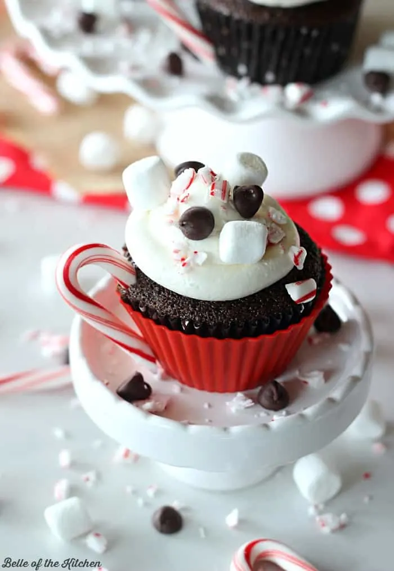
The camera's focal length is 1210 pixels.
What distance separates the white cake stand seen at (x=209, y=415) from the white frosting swirl seen at (x=204, y=255), in centimetres?
6.2

Can I get the width of the mini marshmallow seen at (x=147, y=183), in centimetres?
1.7

the cupcake in red silicone cup seen at (x=207, y=276), width
Measure in centimetres.
8.0

How wide does the white frosting swirl seen at (x=204, y=255) measure, in centimetres?
5.8

With the gripper opened to 6 cm, will the white cake stand seen at (x=209, y=415) fit between the fingers? (yes/no)
No.

